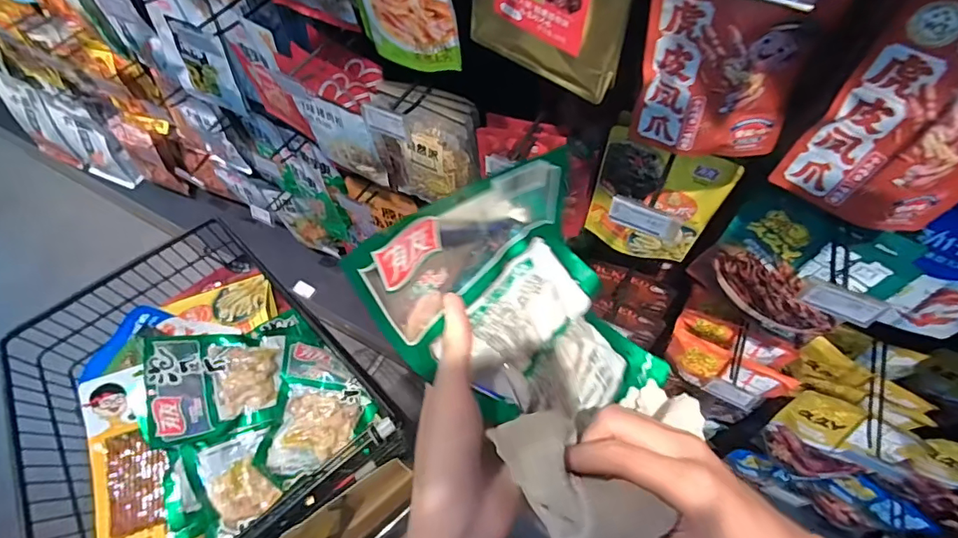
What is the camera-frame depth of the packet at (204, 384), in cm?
73.8
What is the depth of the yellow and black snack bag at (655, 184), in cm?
74.8
